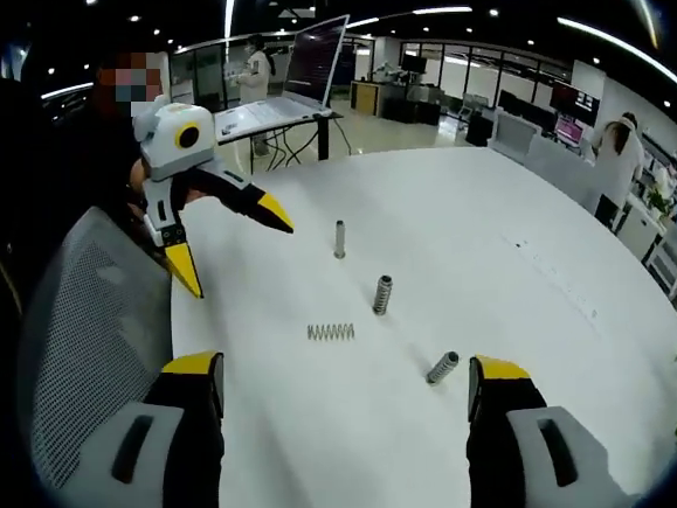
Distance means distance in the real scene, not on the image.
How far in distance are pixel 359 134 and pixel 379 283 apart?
3.764 meters

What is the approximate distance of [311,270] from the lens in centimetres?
34.3

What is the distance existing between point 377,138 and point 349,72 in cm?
313.9

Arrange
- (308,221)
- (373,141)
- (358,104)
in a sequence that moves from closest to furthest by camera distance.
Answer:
(308,221) → (373,141) → (358,104)

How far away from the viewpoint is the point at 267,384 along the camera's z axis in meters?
0.220

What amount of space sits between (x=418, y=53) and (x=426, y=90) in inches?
59.57

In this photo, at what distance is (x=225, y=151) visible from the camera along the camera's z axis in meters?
2.860

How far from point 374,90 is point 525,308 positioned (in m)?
5.166

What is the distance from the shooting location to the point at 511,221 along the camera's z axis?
0.454 meters

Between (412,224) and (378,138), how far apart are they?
3433 millimetres

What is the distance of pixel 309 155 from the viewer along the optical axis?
2.690 m

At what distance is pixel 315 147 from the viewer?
2.910m

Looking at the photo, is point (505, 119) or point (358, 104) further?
point (358, 104)

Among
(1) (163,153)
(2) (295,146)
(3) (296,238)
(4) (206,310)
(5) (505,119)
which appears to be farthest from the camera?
(2) (295,146)

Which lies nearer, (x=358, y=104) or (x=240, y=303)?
(x=240, y=303)

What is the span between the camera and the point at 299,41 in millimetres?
539

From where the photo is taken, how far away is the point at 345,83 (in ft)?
16.561

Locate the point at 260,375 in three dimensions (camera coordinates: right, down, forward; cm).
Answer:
(-8.2, 12.7, 22.7)

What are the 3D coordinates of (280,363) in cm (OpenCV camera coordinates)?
(-6.2, 11.7, 24.0)

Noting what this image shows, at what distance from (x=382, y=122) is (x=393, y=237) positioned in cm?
474.1

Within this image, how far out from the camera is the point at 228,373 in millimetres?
225

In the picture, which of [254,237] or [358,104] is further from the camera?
[358,104]

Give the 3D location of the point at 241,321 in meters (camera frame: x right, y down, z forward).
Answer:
(-0.118, 0.082, 0.276)
